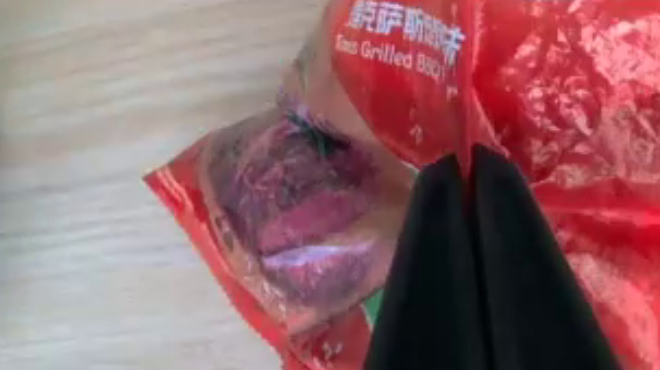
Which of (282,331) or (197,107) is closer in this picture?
(282,331)

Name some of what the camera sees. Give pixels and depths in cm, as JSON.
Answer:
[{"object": "chip bag", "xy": [637, 55], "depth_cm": 11.7}]

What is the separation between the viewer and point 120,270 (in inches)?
9.70

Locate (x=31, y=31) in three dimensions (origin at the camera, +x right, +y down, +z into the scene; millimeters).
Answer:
(-123, -64, 317)

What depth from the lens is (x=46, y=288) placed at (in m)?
0.254

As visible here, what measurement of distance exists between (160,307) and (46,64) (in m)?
0.127

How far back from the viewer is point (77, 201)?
26.7cm

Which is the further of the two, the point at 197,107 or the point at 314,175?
the point at 197,107

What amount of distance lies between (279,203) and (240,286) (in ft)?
0.084

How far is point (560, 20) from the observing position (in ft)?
0.391

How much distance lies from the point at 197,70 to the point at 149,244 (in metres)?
0.070

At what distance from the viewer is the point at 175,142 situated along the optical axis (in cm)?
26.4

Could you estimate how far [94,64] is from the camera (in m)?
0.295

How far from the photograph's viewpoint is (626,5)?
118 millimetres

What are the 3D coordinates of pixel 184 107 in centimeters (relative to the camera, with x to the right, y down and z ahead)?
(-5.2, -2.8, 27.0)

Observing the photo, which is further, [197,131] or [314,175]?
[197,131]

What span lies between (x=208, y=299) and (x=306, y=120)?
0.086m

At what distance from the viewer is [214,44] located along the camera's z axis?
0.913ft
